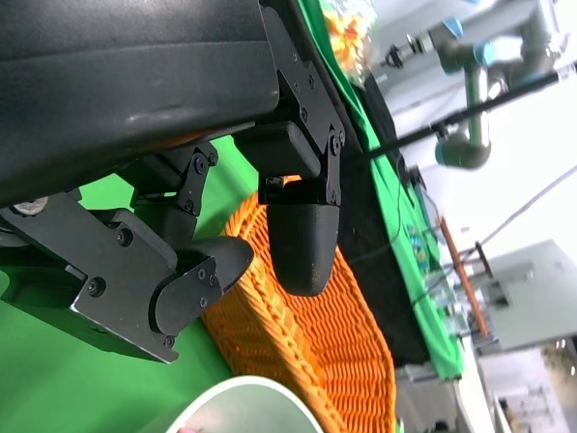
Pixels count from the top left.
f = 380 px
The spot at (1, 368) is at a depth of 0.184 m.
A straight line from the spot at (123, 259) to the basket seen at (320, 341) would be 0.407 m long.
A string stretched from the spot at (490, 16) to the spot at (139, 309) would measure 1.699 m.
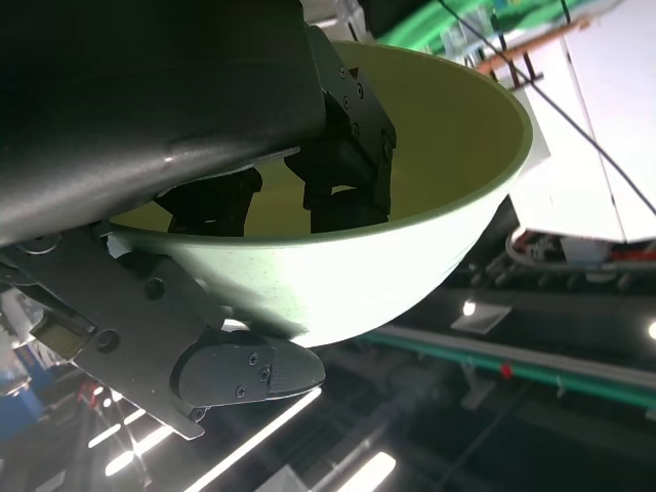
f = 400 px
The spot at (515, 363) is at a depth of 3.443 m.
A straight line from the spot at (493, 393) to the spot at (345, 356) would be 1.860 m long.
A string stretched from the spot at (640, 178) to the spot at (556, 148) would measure 0.381 m.
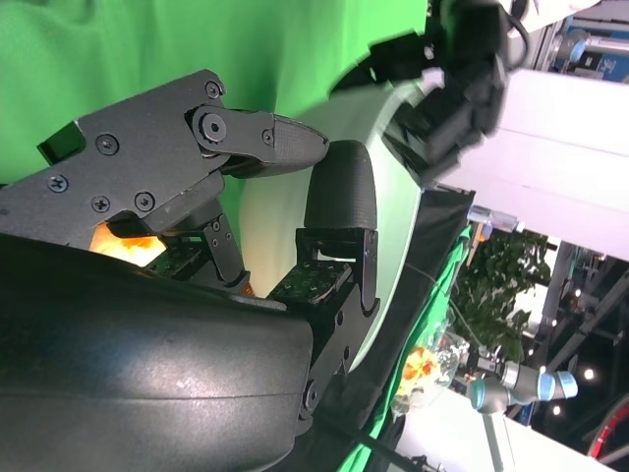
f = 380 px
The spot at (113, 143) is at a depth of 0.088 m.
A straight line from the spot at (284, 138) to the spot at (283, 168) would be 0.012 m long.
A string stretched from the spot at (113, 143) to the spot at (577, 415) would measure 5.895 m.
